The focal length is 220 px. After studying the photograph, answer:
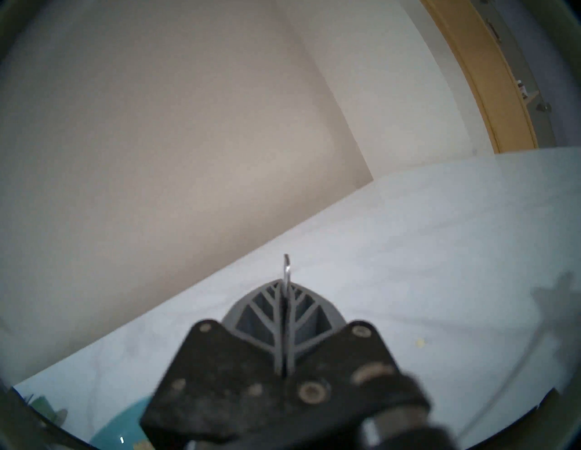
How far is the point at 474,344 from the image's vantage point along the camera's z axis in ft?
0.48

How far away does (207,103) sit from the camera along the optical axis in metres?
0.85

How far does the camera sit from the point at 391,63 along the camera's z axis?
655 millimetres

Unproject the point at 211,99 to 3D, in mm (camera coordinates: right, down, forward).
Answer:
(-307, -504, 855)

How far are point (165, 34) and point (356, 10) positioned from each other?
0.77 metres

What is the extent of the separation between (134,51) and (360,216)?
111.0 cm

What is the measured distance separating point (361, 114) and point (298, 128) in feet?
0.90

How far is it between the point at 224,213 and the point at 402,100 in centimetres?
79.4

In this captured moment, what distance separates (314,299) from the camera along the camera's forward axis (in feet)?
0.33

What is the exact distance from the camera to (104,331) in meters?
0.81

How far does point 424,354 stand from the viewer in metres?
0.17

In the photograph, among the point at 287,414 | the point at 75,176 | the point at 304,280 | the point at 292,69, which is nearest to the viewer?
the point at 287,414

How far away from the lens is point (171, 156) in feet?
2.75

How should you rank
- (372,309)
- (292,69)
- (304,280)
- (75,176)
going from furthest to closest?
(292,69)
(75,176)
(304,280)
(372,309)

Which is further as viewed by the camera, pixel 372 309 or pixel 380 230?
pixel 380 230

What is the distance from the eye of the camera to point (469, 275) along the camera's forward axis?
0.22 meters

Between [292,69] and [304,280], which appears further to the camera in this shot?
[292,69]

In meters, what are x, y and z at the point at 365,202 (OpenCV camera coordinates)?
(0.250, -0.064, 0.689)

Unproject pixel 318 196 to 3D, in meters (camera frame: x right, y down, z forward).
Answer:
(0.144, -0.121, 1.004)

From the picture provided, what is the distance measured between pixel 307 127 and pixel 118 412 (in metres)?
1.07

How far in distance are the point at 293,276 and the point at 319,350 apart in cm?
39.5

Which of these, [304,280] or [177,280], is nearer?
[304,280]

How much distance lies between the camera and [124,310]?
32.83 inches
